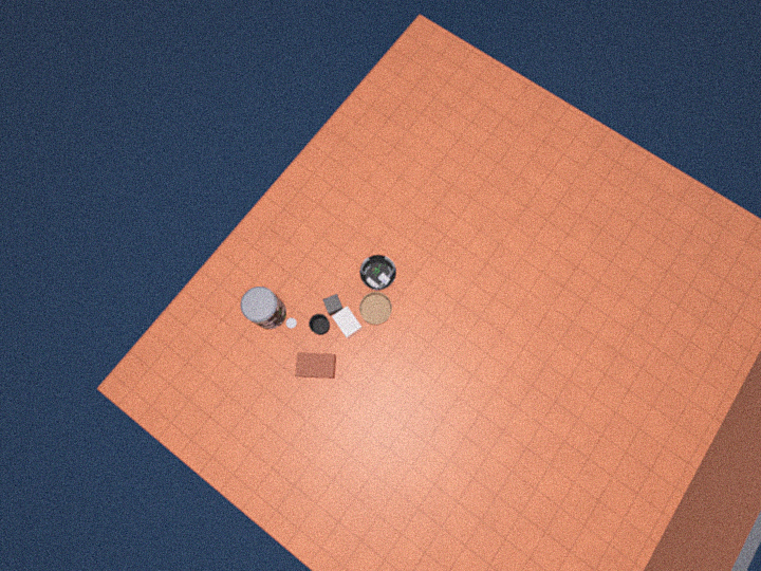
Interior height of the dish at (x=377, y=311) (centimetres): 2.2 centimeters
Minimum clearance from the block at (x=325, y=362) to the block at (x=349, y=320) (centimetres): 4.2 centimeters
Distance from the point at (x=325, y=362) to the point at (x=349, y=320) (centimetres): 10.1 centimeters
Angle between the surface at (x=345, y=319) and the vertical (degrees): 90 deg
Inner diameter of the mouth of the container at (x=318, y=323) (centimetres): 4.0 centimeters
